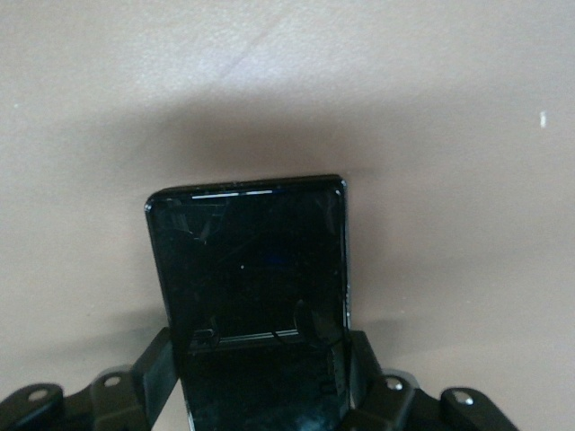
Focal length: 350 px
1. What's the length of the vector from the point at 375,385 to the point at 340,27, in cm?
11.7
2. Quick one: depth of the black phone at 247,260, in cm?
12.6
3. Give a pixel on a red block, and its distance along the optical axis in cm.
not visible
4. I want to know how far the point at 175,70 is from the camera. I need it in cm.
11.7
